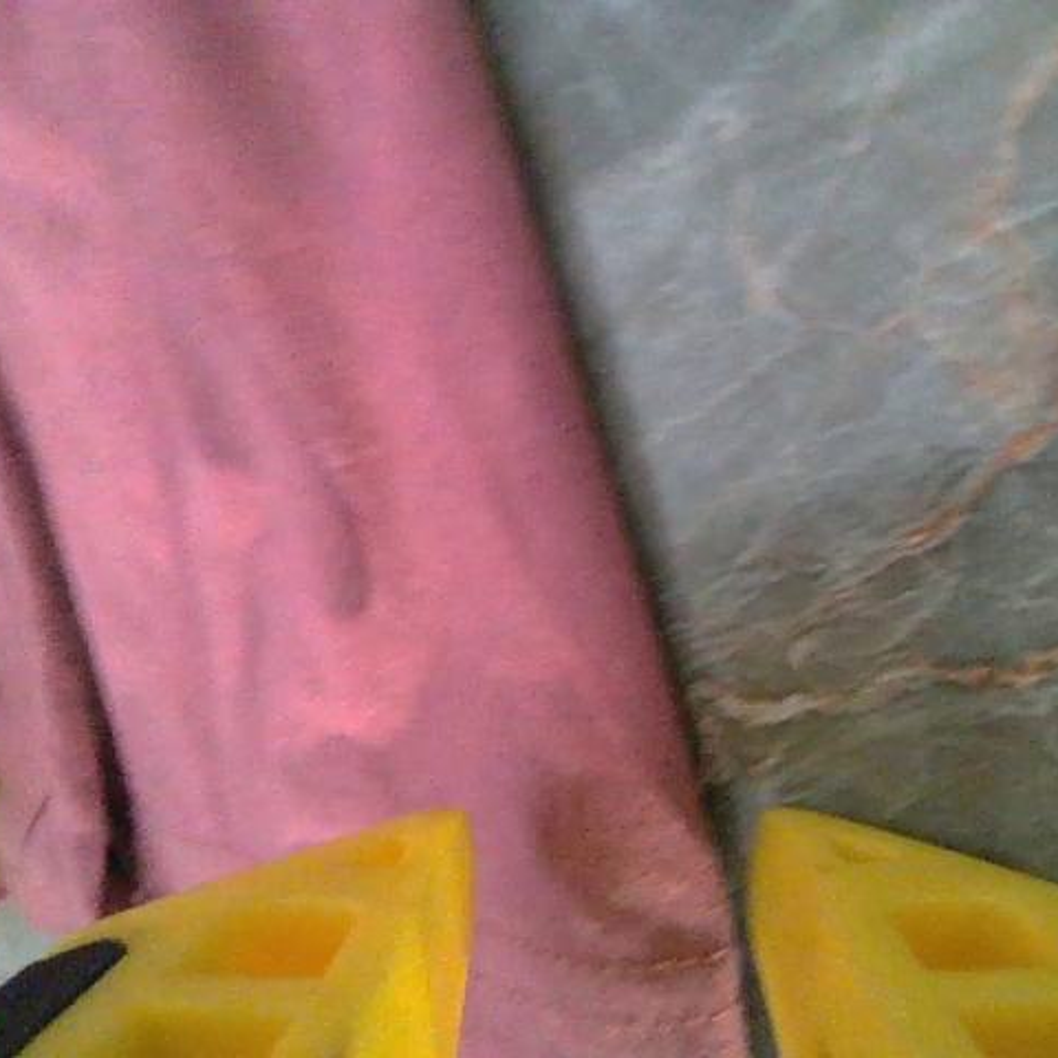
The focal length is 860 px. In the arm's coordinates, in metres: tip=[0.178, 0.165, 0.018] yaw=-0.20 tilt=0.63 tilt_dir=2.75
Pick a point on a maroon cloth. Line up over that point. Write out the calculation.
Maroon cloth: at (261, 523)
Going straight down, the gripper lands at: (637, 827)
Gap right in the image ≈ -0.059 m
Gap up in the image ≈ 0.026 m
Image right, in the arm's axes = (cos(yaw), sin(yaw)) = (cos(-0.20), sin(-0.20)) = (0.980, -0.199)
Image up, in the arm's axes = (-sin(yaw), cos(yaw)) = (0.199, 0.980)
Move = gap right * image right + gap up * image up = -0.059 * (0.980, -0.199) + 0.026 * (0.199, 0.980) = (-0.053, 0.037) m
Target = tip + move = (0.178, 0.165) + (-0.053, 0.037) = (0.125, 0.202) m
Distance to move = sqrt((-0.053)^2 + 0.037^2) = 0.065 m
Lined up already (within 0.02 m)? 0.065 >= 0.02, so no
